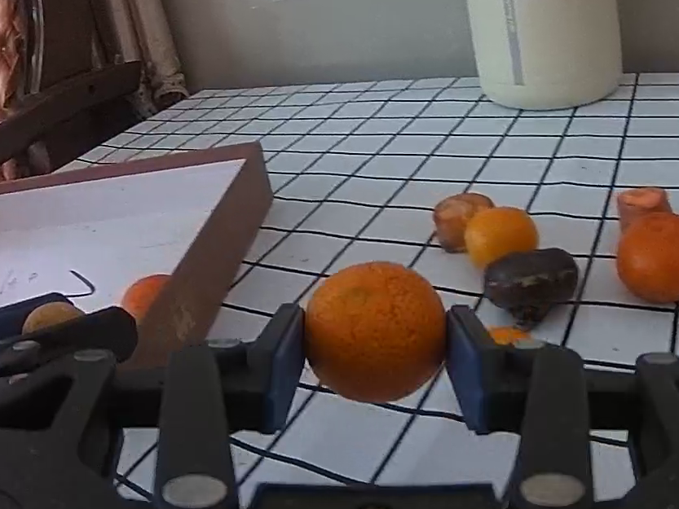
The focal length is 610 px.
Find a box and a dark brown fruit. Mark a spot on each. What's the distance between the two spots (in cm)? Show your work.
Box: at (196, 265), depth ≈ 29.3 cm
Dark brown fruit: at (531, 279), depth ≈ 24.5 cm
Gap in the image plane ≈ 15.5 cm
Depth gap = 29.3 - 24.5 = 4.8 cm
Total distance = √(gap in the image plane² + depth gap²) = √(15.5² + 4.8²) = 16.2 cm
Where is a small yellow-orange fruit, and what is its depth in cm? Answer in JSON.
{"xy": [501, 237], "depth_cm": 28.7}
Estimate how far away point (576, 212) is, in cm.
33.9
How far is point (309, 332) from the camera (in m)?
0.126
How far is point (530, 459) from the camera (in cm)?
6.3
